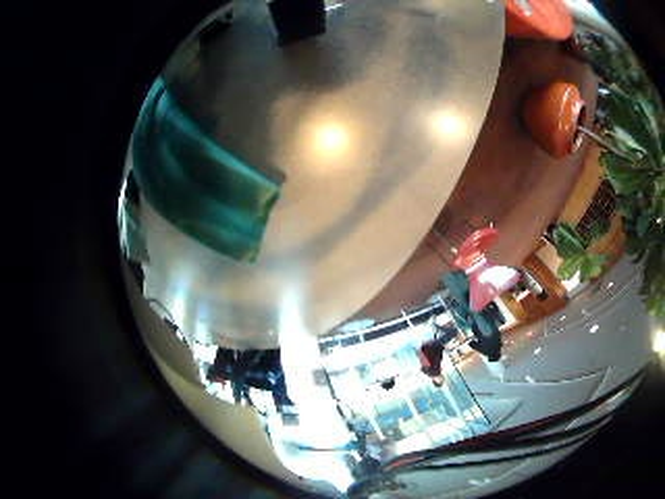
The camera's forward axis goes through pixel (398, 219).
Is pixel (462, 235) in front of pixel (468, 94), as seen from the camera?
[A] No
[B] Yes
A
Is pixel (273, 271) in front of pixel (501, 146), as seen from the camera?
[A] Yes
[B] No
A
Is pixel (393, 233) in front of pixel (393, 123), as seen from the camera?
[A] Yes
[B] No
B
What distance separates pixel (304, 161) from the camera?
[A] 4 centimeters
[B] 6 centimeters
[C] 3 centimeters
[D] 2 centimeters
B
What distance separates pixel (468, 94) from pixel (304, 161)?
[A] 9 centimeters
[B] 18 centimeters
A
